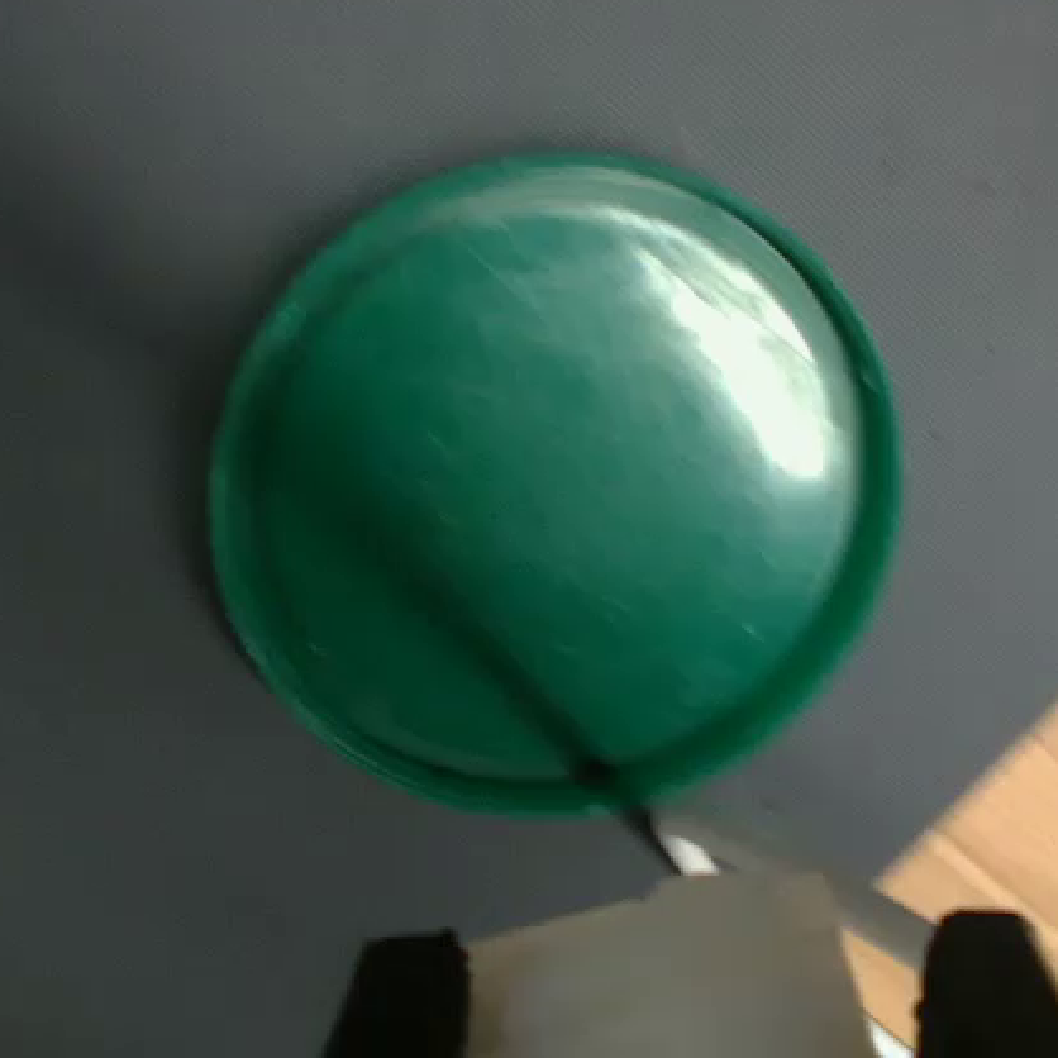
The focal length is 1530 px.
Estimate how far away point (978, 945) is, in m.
0.10
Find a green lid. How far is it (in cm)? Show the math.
Pixel: (555, 444)
Edges: (211, 484), (897, 484)
Size in the image = 897 - 211 = 686 px
Real size ≈ 8.8 cm
Distance from the camera = focal length × real size / size in the image = 1530 × 8.8 / 686 = 19.6 cm
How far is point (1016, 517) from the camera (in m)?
0.21
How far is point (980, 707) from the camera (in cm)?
22.3
